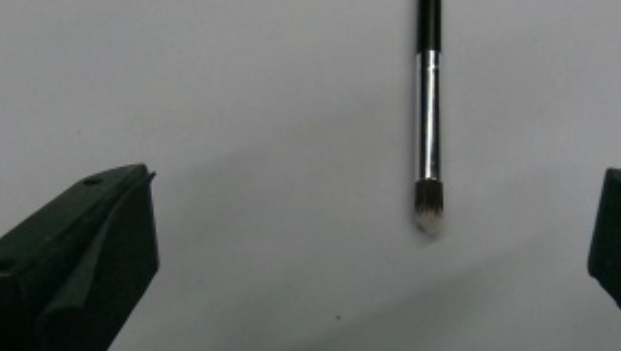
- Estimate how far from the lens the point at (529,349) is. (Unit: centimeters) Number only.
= 11.9
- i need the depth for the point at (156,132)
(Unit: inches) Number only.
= 5.7
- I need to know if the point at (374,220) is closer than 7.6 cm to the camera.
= no
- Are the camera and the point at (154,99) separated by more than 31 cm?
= no
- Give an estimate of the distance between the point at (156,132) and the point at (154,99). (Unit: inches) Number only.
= 0.4
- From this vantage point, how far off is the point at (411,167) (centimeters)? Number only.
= 13.6
